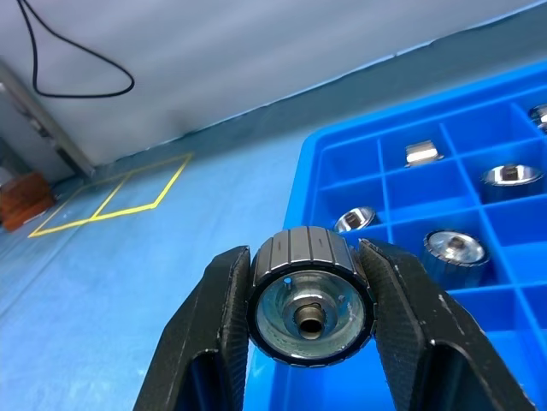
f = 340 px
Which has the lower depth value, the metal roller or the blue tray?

metal roller

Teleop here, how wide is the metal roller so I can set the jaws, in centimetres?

3.0

